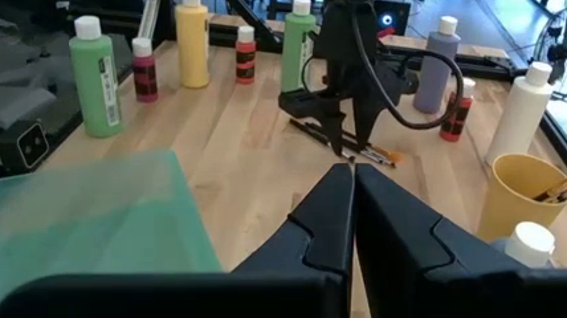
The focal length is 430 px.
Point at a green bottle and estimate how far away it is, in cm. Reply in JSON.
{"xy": [92, 51], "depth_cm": 53.3}
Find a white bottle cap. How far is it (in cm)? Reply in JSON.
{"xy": [530, 245], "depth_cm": 28.4}
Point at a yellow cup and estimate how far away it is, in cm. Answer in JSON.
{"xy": [525, 175], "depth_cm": 47.7}
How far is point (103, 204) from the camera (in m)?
0.477
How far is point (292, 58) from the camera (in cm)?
72.0
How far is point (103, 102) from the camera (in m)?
0.569
